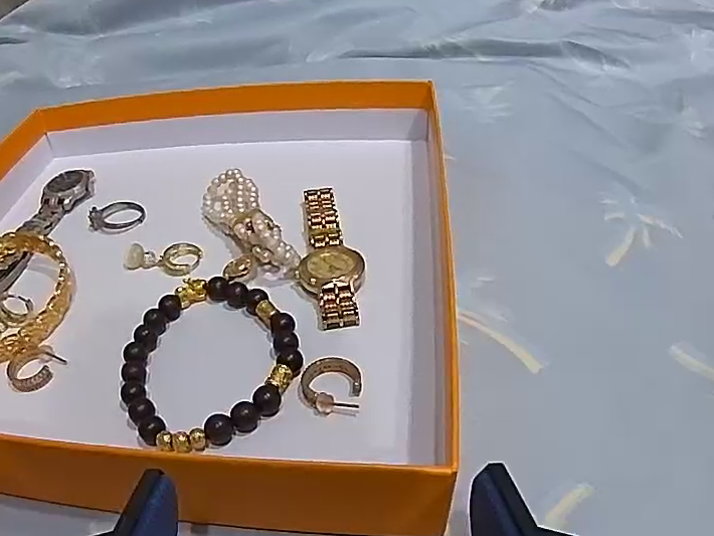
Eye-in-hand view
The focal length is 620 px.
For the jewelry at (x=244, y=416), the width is 0.058 meters.
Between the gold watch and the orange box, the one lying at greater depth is the gold watch.
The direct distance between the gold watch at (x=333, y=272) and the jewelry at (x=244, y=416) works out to 0.067 meters.
